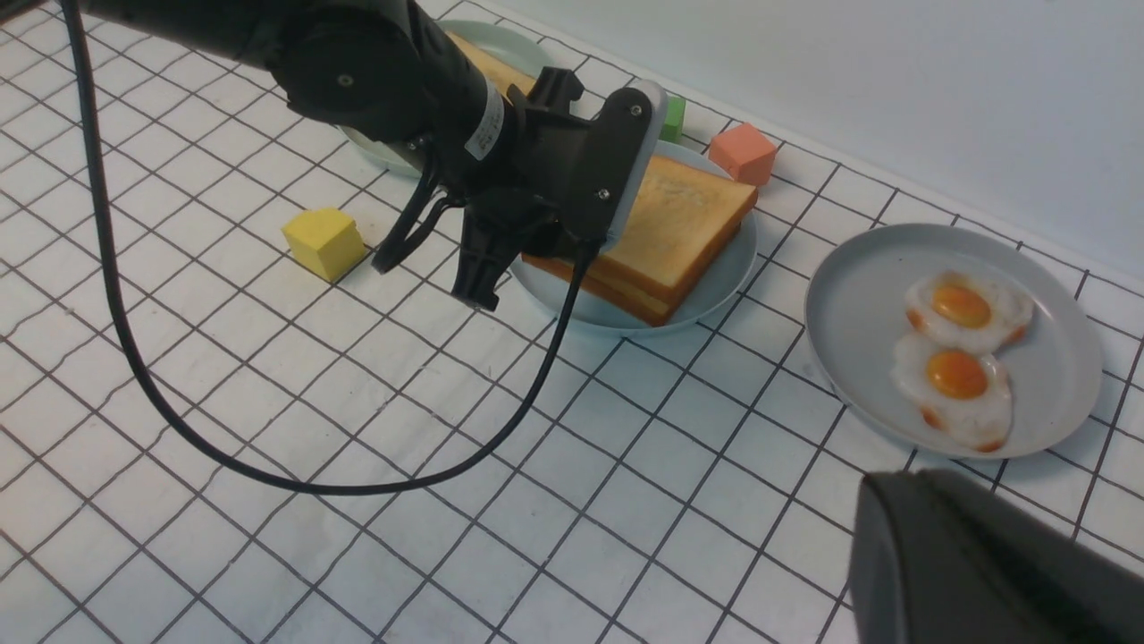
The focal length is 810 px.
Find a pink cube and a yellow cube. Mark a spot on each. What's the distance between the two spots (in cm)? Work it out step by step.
Pink cube: at (744, 150), depth ≈ 61.6 cm
Yellow cube: at (323, 238), depth ≈ 55.5 cm
Gap across the image ≈ 30.8 cm
Depth gap = 61.6 − 55.5 = 6.1 cm
Total distance = √(gap across the image² + depth gap²) = √(30.8² + 6.1²) = 31.4 cm
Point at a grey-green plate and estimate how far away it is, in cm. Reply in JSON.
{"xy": [522, 55], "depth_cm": 71.1}
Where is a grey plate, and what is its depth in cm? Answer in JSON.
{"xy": [868, 274], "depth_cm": 58.6}
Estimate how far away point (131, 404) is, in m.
0.52
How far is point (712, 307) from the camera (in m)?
0.56
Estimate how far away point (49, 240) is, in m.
0.60
